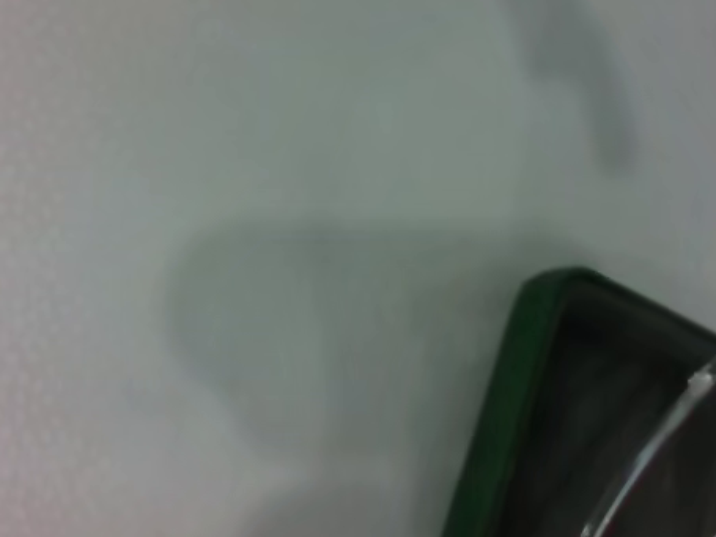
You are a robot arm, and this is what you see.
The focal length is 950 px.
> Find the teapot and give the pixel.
There isn't a teapot in this view.
